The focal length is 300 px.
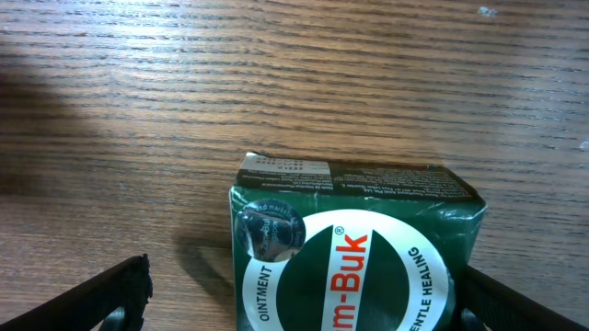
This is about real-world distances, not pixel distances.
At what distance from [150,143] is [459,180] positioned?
0.312ft

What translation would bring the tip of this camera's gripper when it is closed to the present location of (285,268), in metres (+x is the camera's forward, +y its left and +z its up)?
(-0.019, 0.002, 0.008)

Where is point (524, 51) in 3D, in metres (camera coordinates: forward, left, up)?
(0.081, -0.063, 0.032)

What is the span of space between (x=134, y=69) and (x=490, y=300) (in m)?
0.113

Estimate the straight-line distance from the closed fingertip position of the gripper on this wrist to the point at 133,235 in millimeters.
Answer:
61

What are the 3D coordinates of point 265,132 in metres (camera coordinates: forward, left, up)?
(0.093, 0.009, 0.010)

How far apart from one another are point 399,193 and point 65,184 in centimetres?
11.0

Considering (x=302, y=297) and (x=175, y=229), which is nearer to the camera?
(x=302, y=297)

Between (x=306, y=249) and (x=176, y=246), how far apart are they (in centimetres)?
6.0

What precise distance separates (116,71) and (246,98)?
39 mm

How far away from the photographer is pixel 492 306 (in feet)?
0.227

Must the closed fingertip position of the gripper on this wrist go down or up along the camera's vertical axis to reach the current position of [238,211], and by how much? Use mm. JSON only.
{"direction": "up", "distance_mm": 23}

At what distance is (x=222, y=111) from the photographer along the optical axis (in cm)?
9.1

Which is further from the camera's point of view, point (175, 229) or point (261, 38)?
point (175, 229)

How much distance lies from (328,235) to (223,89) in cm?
5.2

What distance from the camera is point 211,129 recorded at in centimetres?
9.3

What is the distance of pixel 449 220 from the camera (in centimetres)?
7.2

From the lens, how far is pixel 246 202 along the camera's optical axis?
0.236 feet

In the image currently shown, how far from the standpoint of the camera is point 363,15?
8.0 centimetres

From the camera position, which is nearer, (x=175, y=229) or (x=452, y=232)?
(x=452, y=232)

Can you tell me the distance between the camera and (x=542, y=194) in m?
0.096

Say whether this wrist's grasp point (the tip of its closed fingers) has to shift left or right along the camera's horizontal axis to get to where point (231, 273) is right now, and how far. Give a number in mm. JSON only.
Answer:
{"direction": "left", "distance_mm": 23}

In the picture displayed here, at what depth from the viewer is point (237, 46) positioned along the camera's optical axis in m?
0.084

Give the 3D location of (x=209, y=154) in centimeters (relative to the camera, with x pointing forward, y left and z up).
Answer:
(9.6, 2.8, 0.4)

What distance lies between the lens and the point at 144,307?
93 millimetres
